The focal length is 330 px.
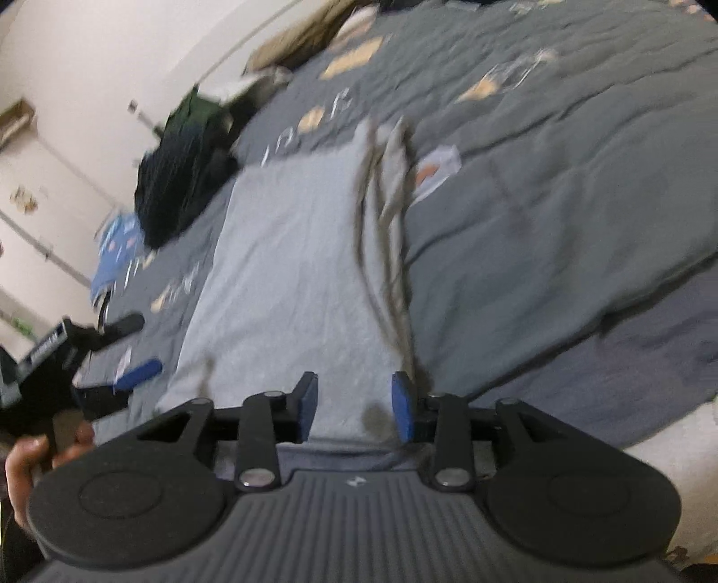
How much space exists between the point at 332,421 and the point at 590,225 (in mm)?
188

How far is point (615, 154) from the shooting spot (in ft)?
0.499

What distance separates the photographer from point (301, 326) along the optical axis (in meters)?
0.221

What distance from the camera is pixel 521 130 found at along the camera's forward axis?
217mm

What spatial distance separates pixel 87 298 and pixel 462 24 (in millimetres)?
2431

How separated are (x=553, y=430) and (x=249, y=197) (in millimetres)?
393

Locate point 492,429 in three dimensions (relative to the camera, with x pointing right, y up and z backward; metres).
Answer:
(0.036, -0.033, -0.078)

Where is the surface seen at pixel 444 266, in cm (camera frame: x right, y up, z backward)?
(5.5, 2.1, -20.0)

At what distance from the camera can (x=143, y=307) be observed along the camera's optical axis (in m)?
0.557

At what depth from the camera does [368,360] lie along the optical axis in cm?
18.5

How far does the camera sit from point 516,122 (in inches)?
8.79

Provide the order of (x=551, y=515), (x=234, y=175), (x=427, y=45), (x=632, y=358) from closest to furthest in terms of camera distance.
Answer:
(x=551, y=515) < (x=632, y=358) < (x=427, y=45) < (x=234, y=175)

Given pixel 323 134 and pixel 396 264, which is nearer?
pixel 396 264

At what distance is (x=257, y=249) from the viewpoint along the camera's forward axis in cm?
30.4

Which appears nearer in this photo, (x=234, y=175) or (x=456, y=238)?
(x=456, y=238)

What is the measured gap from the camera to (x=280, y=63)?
1156mm

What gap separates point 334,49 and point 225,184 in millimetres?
825
